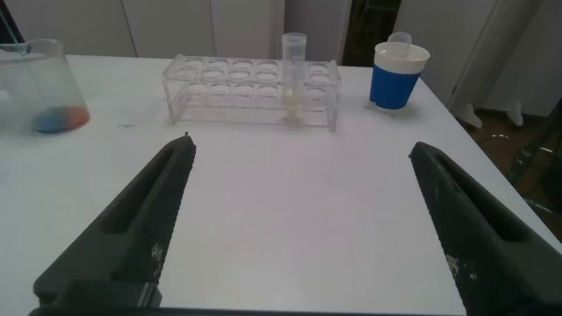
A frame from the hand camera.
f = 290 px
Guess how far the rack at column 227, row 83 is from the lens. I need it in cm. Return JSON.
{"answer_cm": 38.2}
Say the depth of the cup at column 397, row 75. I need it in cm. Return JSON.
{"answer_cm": 41.2}
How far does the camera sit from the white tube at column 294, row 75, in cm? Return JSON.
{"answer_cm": 38.0}
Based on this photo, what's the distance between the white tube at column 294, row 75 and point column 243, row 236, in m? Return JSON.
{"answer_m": 0.222}
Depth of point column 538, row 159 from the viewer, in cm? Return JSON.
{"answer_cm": 151.6}
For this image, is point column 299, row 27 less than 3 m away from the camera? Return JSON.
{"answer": true}
